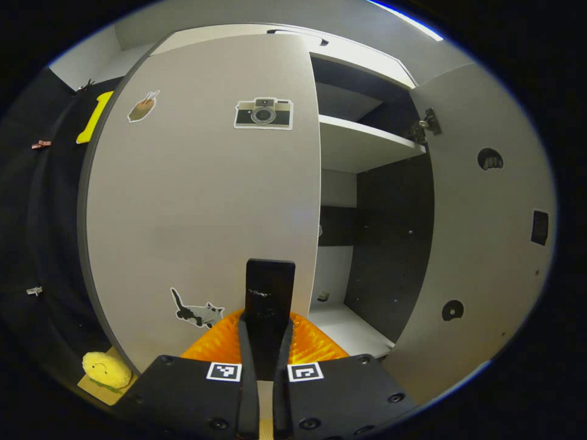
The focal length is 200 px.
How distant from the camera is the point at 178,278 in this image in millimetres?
147

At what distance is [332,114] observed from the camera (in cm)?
45.6

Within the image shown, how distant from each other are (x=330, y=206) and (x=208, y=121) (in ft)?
1.321

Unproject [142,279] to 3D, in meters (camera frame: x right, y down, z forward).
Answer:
(-0.145, 0.068, 0.141)

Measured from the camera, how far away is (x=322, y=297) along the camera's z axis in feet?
1.710

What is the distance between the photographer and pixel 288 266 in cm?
12.1

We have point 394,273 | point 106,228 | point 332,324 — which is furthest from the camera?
point 332,324

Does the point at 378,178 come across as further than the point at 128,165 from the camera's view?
Yes

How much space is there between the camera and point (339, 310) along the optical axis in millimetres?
493

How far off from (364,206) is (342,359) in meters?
0.462

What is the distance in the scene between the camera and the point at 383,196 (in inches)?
15.96

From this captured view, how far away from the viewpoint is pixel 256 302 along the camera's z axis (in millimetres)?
119

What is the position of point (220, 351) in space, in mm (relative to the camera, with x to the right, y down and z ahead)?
(-34, 78, 75)

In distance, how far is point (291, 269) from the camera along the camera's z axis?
0.121m

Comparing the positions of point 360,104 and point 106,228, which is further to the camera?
point 360,104

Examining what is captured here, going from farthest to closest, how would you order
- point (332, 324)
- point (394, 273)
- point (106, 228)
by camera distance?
1. point (332, 324)
2. point (394, 273)
3. point (106, 228)

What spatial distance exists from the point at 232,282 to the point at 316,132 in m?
0.166

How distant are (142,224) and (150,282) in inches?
2.59

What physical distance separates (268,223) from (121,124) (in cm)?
21.4

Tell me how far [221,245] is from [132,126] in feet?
0.594

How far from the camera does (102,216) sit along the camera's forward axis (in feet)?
0.428

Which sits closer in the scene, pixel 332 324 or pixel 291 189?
pixel 291 189

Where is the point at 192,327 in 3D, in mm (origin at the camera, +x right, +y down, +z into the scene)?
(-96, 124, 149)
